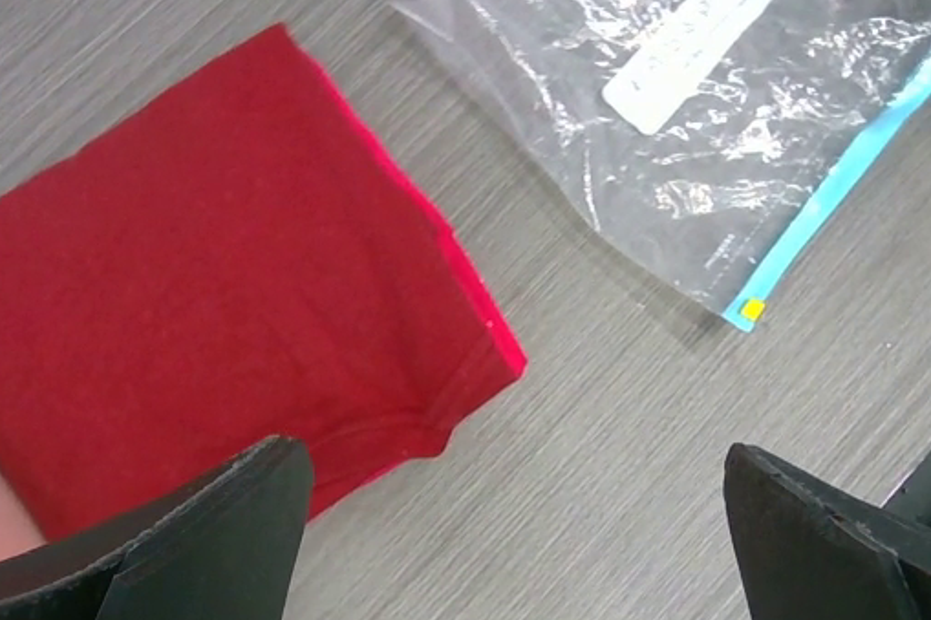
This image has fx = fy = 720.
How far should the hand move laterally to line up with the red cloth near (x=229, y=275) in centimeters? 14.3 to the left
Report the depth value at the white label. Answer in centimeters. Just the number. 41.6
How far apart sideways are the gripper tips and the white label, and in what direction in centimeters? 10.4 to the right
